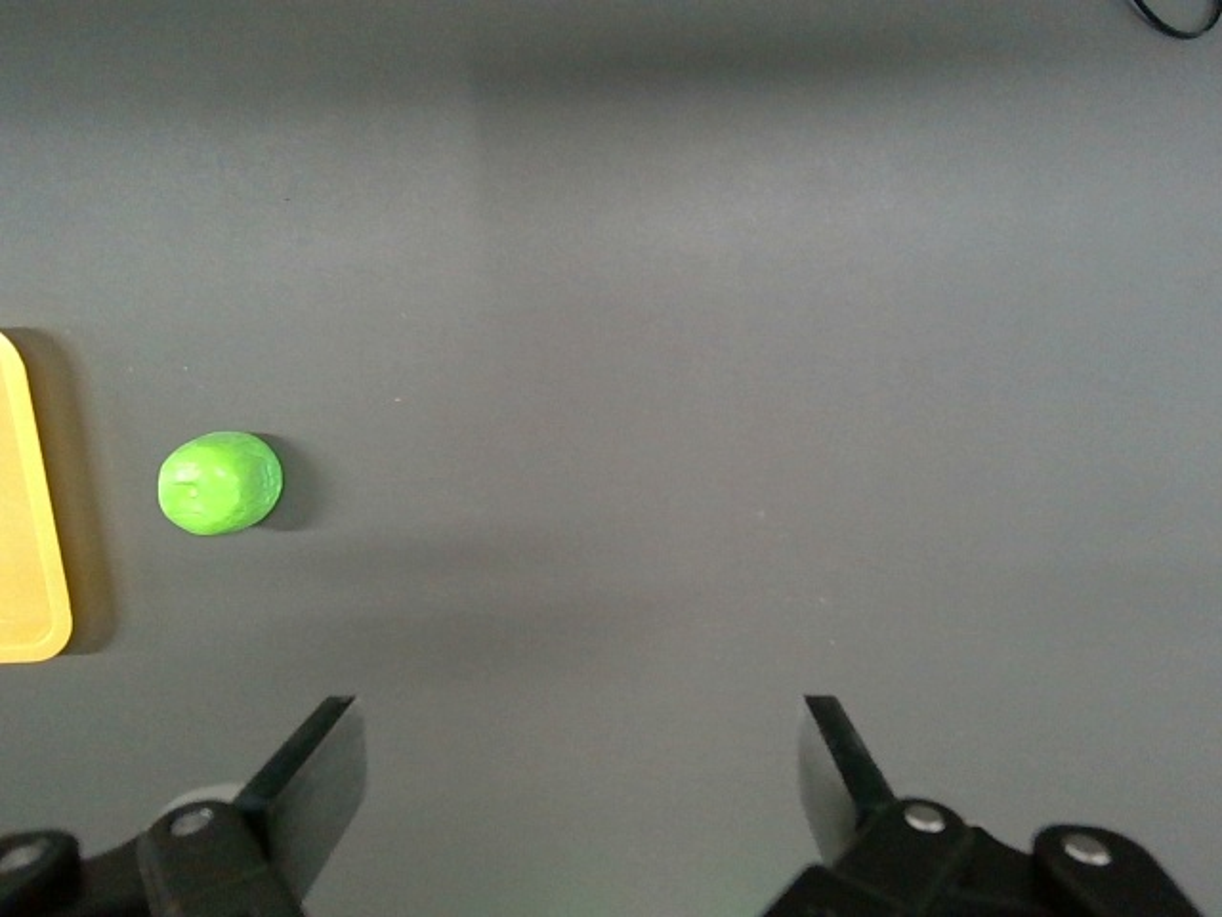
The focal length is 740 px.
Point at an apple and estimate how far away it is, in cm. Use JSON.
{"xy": [222, 482], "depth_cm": 51.7}
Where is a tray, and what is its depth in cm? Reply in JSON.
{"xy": [25, 572], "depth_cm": 59.7}
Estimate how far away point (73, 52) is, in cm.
52.3
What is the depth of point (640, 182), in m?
0.532
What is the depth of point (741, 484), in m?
0.573
